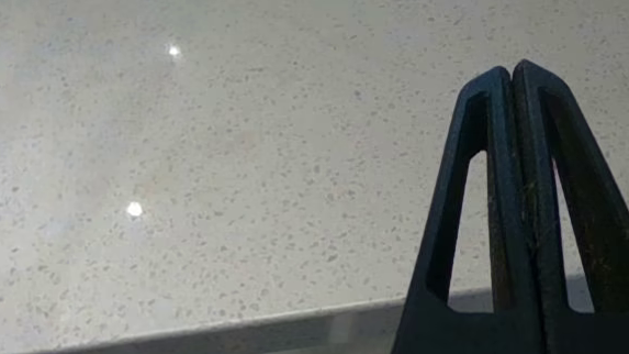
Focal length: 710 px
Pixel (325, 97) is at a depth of 17.7 in.
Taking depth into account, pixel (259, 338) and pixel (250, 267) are 1.4 in apart.
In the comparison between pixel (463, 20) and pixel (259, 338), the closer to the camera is pixel (259, 338).
